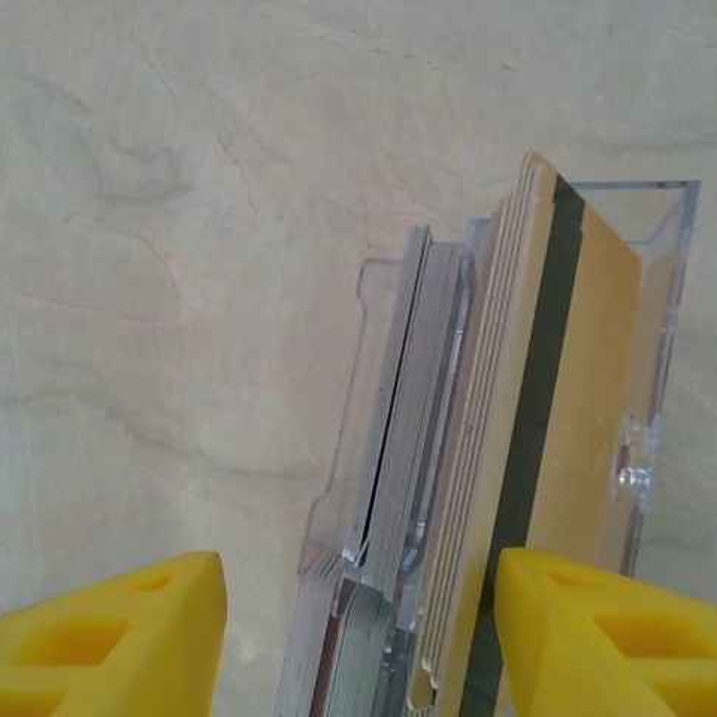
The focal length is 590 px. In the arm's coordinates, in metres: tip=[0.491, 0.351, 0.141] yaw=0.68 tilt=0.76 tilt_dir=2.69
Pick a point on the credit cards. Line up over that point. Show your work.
Credit cards: pixel (401, 450)
Where the gripper would land: (433, 552)
Error right in the image ≈ -0.008 m
Error up in the image ≈ 0.023 m
Image right, in the arm's axes = (cos(yaw), sin(yaw)) = (cos(0.68), sin(0.68)) = (0.778, 0.629)
Image up, in the arm's axes = (-sin(yaw), cos(yaw)) = (-0.629, 0.778)
Move = error right × image right + error up × image up = -0.008 × (0.778, 0.629) + 0.023 × (-0.629, 0.778) = (-0.021, 0.013) m
Target = tip + move = (0.491, 0.351) + (-0.021, 0.013) = (0.470, 0.364) m
Length of the move = √((-0.021)² + 0.013²) = 0.025 m
Lined up before the move (within 0.02 m)? 0.025 ≥ 0.02, so no
